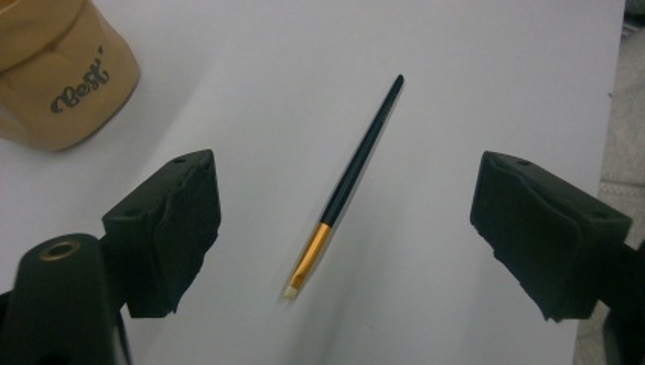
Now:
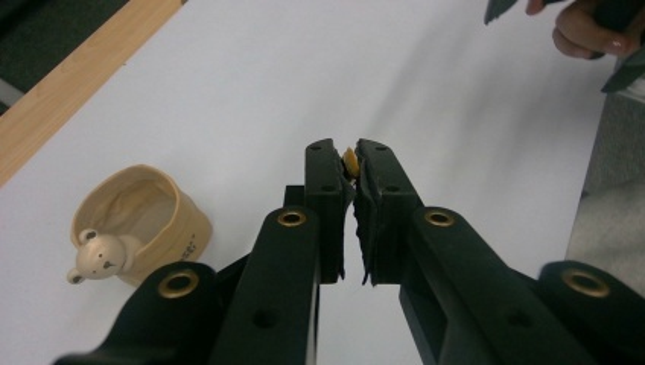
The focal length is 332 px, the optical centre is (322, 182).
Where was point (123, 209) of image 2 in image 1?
out of view
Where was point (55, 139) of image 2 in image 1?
out of view
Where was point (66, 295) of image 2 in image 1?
out of view
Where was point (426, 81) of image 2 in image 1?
out of view
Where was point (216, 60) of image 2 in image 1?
out of view
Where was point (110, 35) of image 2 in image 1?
out of view
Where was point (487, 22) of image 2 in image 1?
out of view
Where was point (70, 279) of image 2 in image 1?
out of view
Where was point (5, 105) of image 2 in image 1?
out of view
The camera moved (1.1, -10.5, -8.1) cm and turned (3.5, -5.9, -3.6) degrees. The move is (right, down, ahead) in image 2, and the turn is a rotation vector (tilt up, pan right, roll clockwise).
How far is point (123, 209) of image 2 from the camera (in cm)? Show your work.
Same point in image 1: out of view, so can't triangulate
Depth ≈ 26.8 cm
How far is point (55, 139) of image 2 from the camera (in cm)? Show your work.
Same point in image 1: out of view, so can't triangulate
Depth ≈ 35.0 cm
